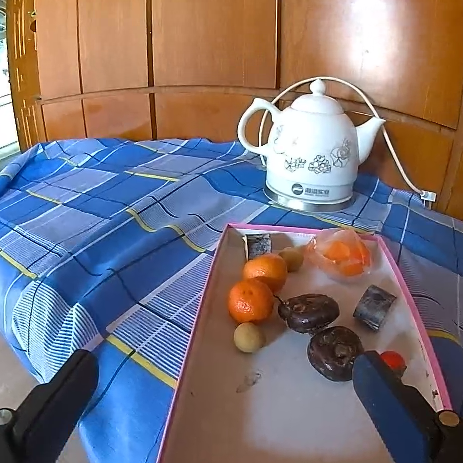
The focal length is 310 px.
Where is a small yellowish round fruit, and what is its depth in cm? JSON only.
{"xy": [247, 337], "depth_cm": 22.7}
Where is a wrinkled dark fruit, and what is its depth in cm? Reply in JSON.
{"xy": [333, 349], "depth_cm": 20.7}
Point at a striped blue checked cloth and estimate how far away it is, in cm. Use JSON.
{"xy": [90, 241], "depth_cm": 34.9}
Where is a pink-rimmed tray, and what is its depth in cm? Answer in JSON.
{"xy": [270, 448], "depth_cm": 17.0}
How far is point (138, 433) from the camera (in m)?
0.187
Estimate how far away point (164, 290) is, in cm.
30.4
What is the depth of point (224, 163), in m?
0.608
